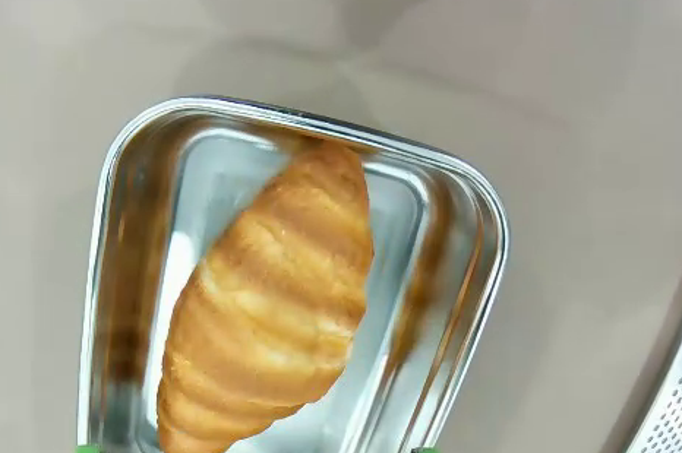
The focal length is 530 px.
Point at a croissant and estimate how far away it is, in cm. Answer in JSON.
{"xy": [270, 304], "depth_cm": 17.7}
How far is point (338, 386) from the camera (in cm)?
23.3
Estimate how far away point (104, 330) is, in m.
0.181
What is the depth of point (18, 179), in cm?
20.7
